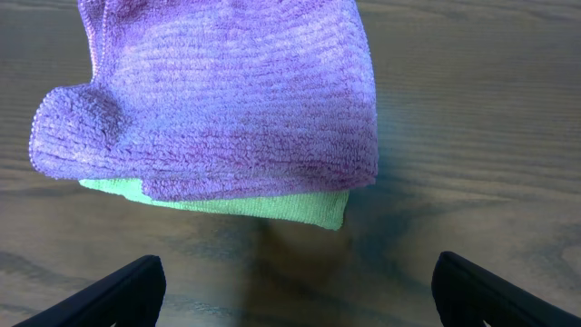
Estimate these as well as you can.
<question>sideways move needed to align with the purple cloth at 221,112?</question>
<answer>Left: 0.035 m</answer>
<question>Vertically, in the tool's frame, how far is it from the tool tip's line to the purple cloth at 221,112?</question>
<answer>Up: 0.031 m</answer>
<question>How far should the end effector advance along its axis to be level with the purple cloth at 221,112?</question>
<answer>Approximately 0.073 m</answer>
